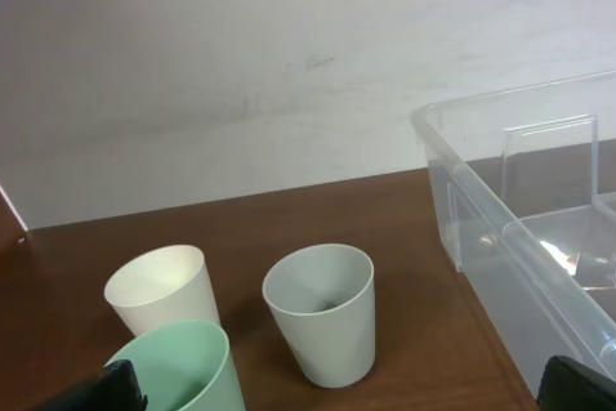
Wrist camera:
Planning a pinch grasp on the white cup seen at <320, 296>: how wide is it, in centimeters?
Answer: 6.5cm
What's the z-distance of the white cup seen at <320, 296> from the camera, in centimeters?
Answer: 33.2cm
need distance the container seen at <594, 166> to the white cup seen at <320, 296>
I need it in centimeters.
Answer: 31.7cm
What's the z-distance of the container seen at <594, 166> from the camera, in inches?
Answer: 16.9in
